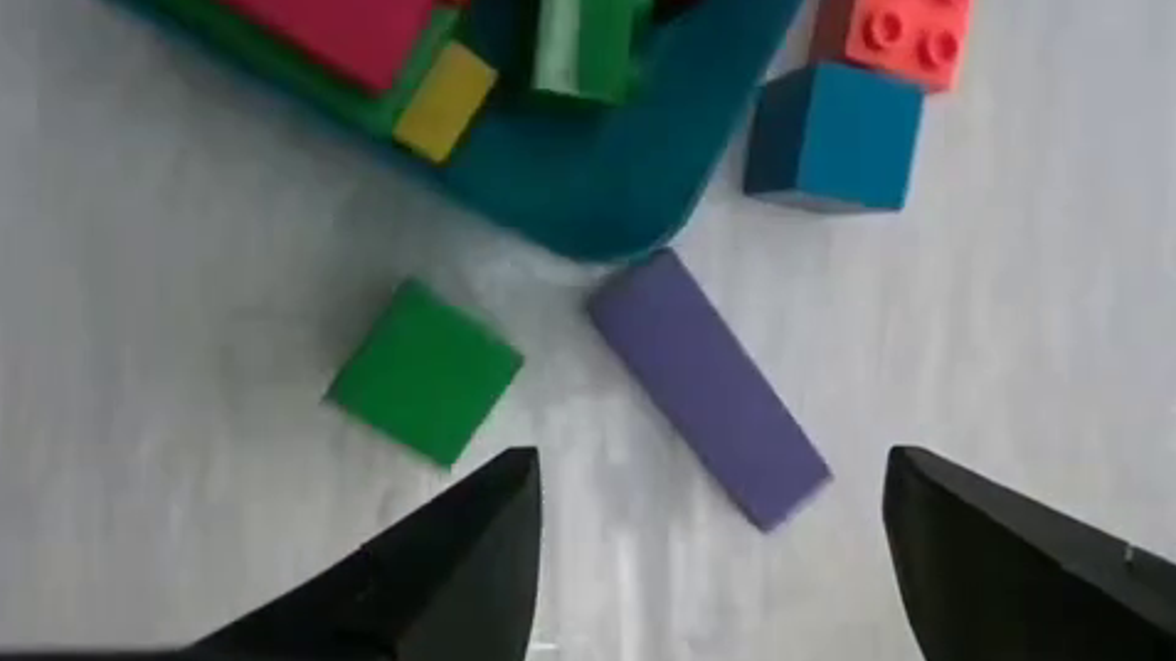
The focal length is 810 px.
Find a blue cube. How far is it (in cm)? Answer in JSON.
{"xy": [834, 134], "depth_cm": 19.0}
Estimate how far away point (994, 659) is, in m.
0.08
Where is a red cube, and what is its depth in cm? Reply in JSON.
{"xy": [903, 3], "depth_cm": 20.0}
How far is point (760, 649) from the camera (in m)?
0.24
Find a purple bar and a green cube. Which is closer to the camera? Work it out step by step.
Purple bar: at (708, 422), depth ≈ 21.0 cm
Green cube: at (422, 371), depth ≈ 17.0 cm
Compare the depths: 17.0 < 21.0
Closer: green cube
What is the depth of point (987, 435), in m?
0.25
